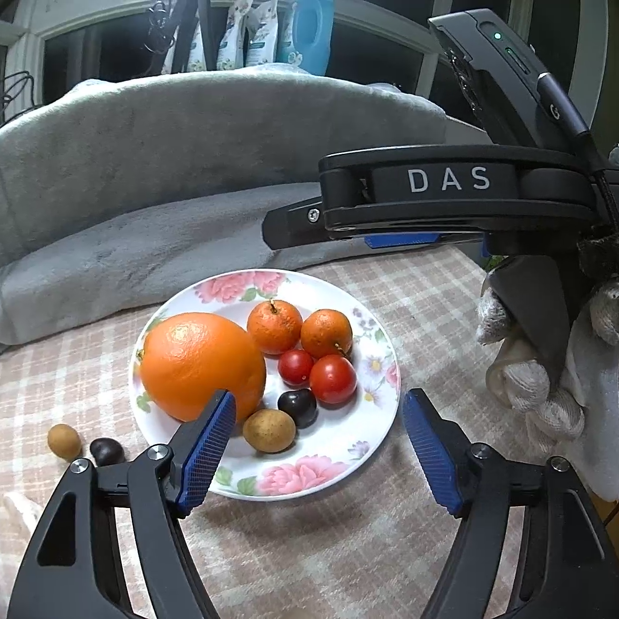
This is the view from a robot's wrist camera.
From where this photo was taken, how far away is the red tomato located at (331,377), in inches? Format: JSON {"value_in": 6.9}
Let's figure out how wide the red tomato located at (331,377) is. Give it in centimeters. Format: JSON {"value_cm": 2.9}
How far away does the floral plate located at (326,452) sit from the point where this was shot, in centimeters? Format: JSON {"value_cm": 15.4}
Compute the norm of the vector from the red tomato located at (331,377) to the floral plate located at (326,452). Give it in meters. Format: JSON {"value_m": 0.046}
